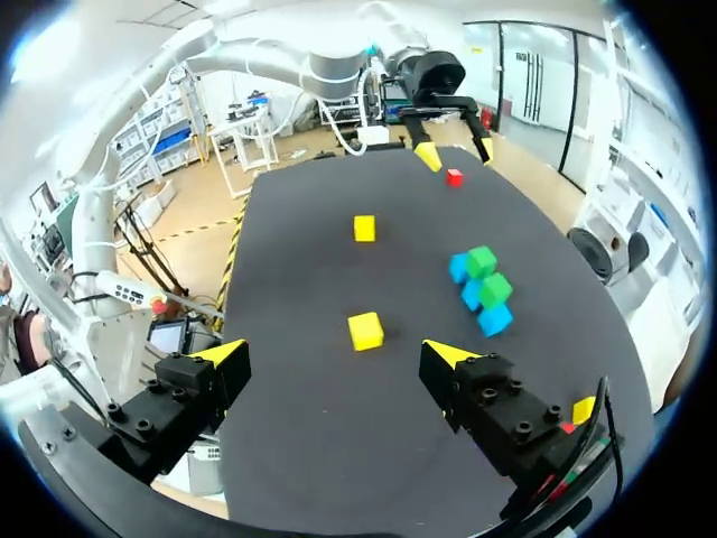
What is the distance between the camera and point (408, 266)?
0.343 m

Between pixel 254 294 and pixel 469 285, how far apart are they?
0.987 feet

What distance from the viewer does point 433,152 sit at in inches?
10.41

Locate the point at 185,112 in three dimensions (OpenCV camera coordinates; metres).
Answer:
(-2.615, -2.461, 2.709)

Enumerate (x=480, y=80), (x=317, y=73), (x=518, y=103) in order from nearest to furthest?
(x=317, y=73), (x=518, y=103), (x=480, y=80)

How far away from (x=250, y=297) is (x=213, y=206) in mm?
2232

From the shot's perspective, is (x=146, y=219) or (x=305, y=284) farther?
(x=146, y=219)

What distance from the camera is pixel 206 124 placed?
10.462 ft

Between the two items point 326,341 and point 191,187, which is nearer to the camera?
point 326,341

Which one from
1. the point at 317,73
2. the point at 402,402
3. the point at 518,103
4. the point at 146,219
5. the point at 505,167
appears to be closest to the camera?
the point at 402,402

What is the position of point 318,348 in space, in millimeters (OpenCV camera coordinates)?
(-28, 104, 267)

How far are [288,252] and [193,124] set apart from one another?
414.8 cm

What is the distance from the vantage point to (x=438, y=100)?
261 mm

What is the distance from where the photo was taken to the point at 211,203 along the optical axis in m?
2.178

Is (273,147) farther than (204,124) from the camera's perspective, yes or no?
No

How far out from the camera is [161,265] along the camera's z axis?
3.683 feet

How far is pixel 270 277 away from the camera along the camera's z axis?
0.354 m

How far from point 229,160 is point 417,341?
3.711 m

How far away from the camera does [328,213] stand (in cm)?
45.5

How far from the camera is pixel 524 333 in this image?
0.235m

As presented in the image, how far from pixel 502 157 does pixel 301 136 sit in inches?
117.64

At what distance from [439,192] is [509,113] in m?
4.442

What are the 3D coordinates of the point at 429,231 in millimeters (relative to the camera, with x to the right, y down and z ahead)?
(151, -51, 392)
